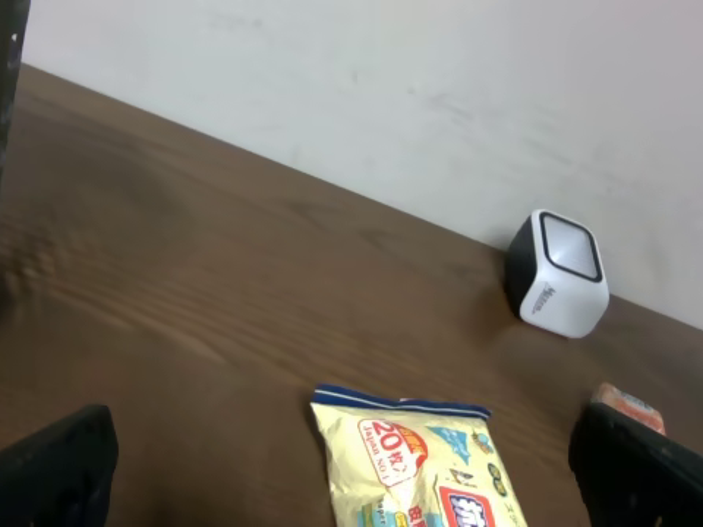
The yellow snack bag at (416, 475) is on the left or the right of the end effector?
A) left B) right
B
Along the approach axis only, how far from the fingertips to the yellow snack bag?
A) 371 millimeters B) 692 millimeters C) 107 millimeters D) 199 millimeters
C
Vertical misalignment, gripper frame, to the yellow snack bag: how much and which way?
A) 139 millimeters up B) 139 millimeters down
B
